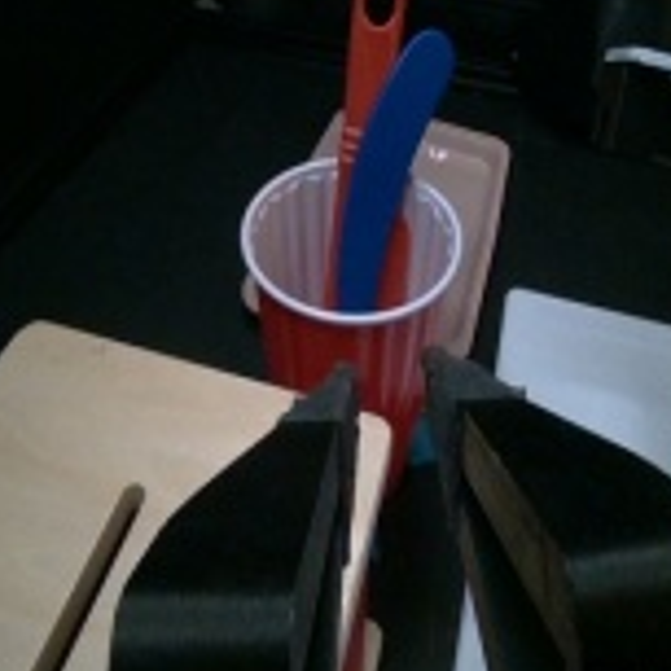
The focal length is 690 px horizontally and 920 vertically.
Depth of the surface at (63, 234) from the viewer in centimetres? Round it. Number only.
Answer: 48
What's the camera's distance to the red knife located at (379, 46) in centimetres? Round it. Number only.
Answer: 31
Q: distance between the surface at (278, 405) and the red knife located at (379, 46) in centimetres? Round it. Number only.
Answer: 14
camera to the surface at (374, 252) distance pls
I need it in centimetres. Round it. Number only.
Answer: 32
Which one is closer up, the surface at (199, 611) or the surface at (278, 405)?
Answer: surface at (199, 611)
Which has more distance from the camera: the surface at (668, 203) or the surface at (142, 326)?
Answer: surface at (668, 203)
In the actual world, the surface at (594, 655) is how far from the surface at (374, 252) in centimetres? Round it. Number only.
Answer: 25
